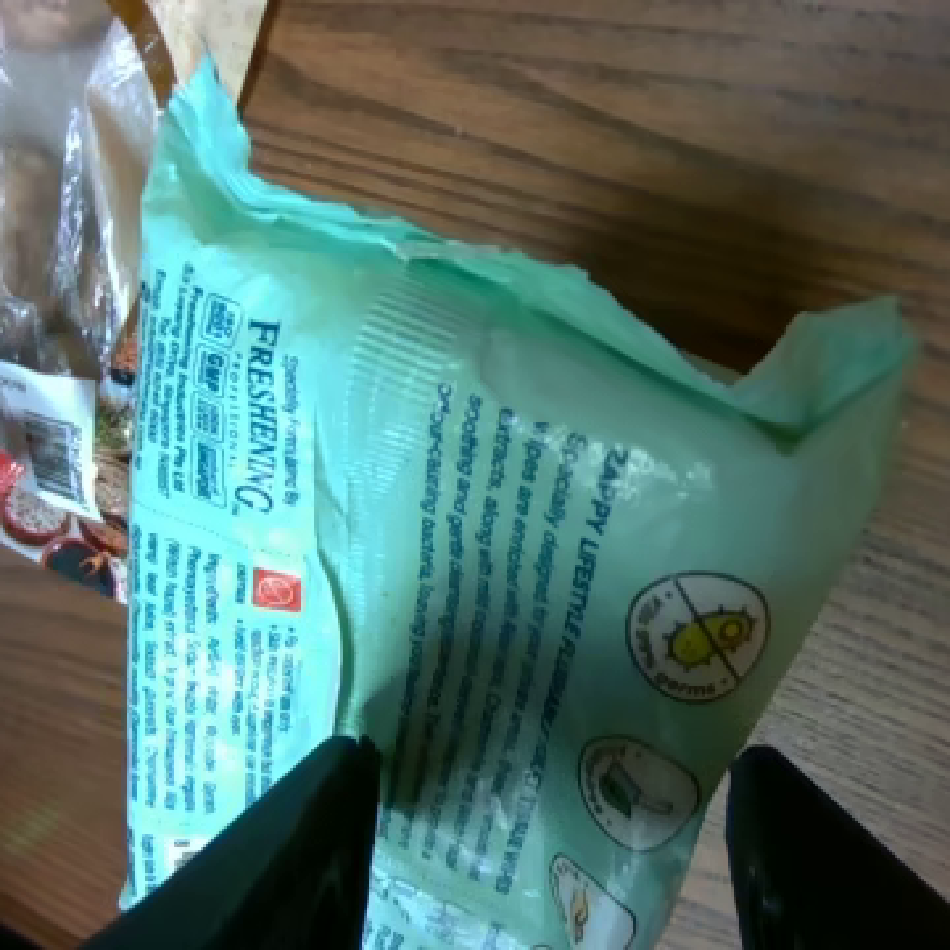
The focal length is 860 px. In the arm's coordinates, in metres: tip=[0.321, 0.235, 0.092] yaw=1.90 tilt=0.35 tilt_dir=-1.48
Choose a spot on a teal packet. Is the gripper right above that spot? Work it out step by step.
Teal packet: at (497, 531)
Where the gripper would land: (555, 785)
Error right in the picture: about -0.004 m
Error up in the picture: about 0.033 m
Picture right, in the arm's axes = (cos(yaw), sin(yaw)) = (cos(1.90), sin(1.90)) = (-0.323, 0.946)
Picture up, in the arm's axes = (-sin(yaw), cos(yaw)) = (-0.946, -0.323)
Move = error right * picture right + error up * picture up = -0.004 * (-0.323, 0.946) + 0.033 * (-0.946, -0.323) = (-0.030, -0.014) m
Target = tip + move = (0.321, 0.235) + (-0.030, -0.014) = (0.291, 0.221) m
Length of the move = sqrt((-0.030)^2 + (-0.014)^2) = 0.033 m
Lined up (within 0.02 m)? 0.033 >= 0.02, so no
